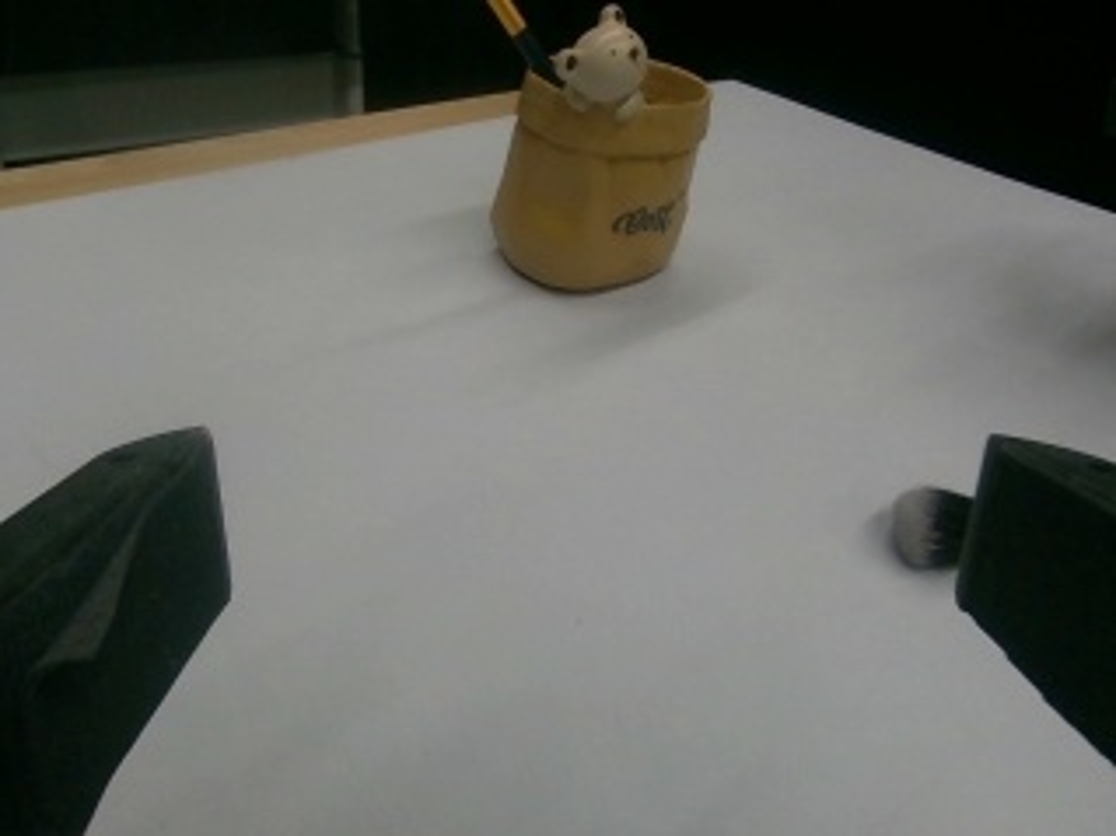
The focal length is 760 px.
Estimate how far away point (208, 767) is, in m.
0.155
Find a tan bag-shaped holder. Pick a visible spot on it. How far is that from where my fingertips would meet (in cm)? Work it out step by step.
Where the fingertips would meet: pixel (584, 464), depth ≈ 11.2 cm
Tan bag-shaped holder: pixel (589, 215), depth ≈ 29.6 cm
Ahead = object depth - fingertip depth = 29.6 - 11.2 = 18.4 cm
Right of the fingertips ≈ 2.0 cm
Down from the fingertips ≈ -8.6 cm
Total distance = √(ahead² + right² + down²) = √(18.4² + 2.0² + (-8.6)²) = 20.4 cm
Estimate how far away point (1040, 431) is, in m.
0.278
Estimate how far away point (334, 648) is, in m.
0.180
